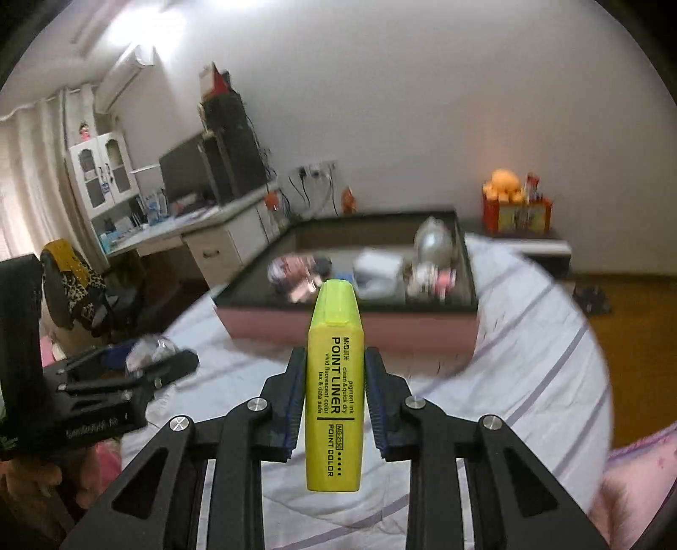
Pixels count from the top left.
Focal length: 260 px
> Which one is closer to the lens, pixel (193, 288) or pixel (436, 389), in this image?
It looks like pixel (436, 389) is nearer.
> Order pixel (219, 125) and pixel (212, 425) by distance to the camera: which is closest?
Pixel (212, 425), I think.
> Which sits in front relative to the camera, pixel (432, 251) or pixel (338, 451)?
Pixel (338, 451) is closest.
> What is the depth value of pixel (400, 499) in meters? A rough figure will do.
Roughly 0.12 m.
